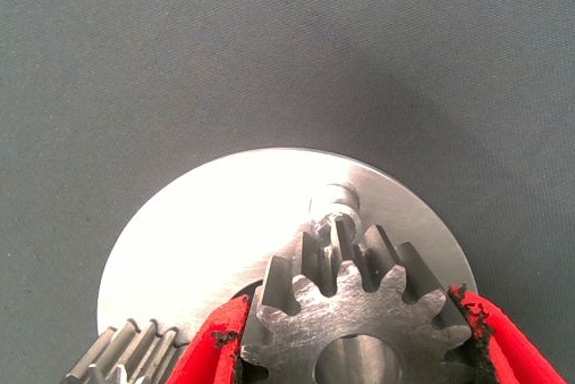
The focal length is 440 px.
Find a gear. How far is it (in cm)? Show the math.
Position in the image: (354, 334)
Edges: (251, 320), (470, 376)
Span in the image = √((470 - 251)² + (376 - 320)²) = 226 px
Physical span ≈ 4.0 cm
Depth = focal length × physical span / span in the image = 440 × 4.0 / 226 = 7.8 cm
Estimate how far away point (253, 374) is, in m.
0.078
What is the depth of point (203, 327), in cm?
8.0
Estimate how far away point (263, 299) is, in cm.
7.4
